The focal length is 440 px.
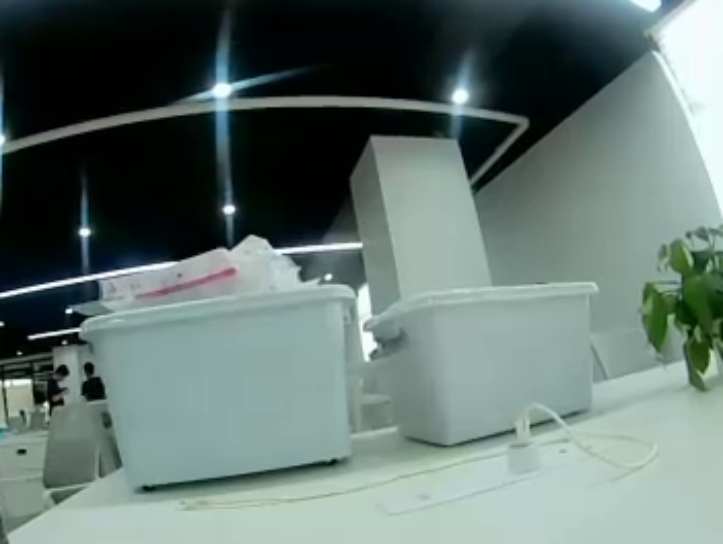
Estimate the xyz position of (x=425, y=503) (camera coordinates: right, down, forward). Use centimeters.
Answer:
(6.7, 22.5, 38.2)

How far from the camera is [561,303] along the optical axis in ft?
2.37

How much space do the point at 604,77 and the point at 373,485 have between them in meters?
3.31

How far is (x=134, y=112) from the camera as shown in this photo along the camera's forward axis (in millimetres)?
2500

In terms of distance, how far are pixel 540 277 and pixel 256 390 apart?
3476 millimetres

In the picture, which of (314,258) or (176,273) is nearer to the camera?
(176,273)

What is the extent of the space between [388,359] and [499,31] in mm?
2627

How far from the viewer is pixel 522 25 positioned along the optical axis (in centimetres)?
241.8

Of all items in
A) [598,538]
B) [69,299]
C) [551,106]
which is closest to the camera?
[598,538]

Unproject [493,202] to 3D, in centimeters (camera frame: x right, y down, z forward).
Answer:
(137.2, -75.5, 438.2)

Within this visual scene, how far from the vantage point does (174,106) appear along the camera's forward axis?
2.56 m

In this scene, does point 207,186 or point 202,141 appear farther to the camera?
point 207,186

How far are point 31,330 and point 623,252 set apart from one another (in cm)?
675.1

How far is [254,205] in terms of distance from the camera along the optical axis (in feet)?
14.73

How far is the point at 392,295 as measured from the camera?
10.139 feet

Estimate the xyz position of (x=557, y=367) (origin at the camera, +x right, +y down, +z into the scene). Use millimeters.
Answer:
(354, 157, 710)

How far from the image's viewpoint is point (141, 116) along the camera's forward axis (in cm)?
252.5

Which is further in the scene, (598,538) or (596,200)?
(596,200)

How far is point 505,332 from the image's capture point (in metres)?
0.69

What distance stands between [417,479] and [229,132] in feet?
11.20

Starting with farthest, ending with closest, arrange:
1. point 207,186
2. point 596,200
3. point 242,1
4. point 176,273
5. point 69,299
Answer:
point 69,299 → point 207,186 → point 596,200 → point 242,1 → point 176,273

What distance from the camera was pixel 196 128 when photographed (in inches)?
125.80

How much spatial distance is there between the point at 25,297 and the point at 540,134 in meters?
6.09
